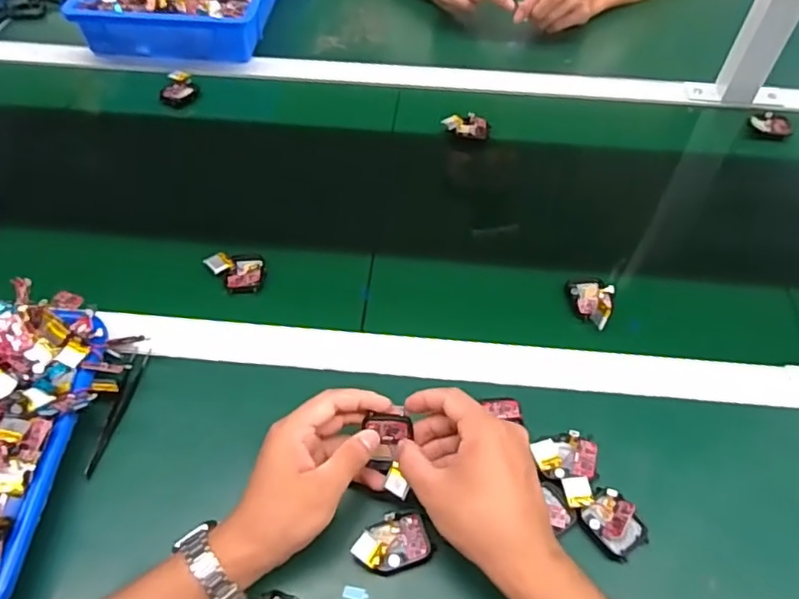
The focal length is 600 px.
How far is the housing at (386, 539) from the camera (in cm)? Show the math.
Opposite edges: (353, 558), (427, 531)
True size parallel to the image plane ≈ 5.7 cm
Size in the image = √((427 - 353)² + (558 - 531)²) = 79 px
Distance = focal length × true size / size in the image = 600 × 5.7 / 79 = 43.3 cm
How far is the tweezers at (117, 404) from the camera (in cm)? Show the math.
Opposite edges: (146, 354), (85, 477)
True size parallel to the image plane ≈ 11.5 cm
Size in the image = √((146 - 85)² + (477 - 354)²) = 137 px
Distance = focal length × true size / size in the image = 600 × 11.5 / 137 = 50.4 cm
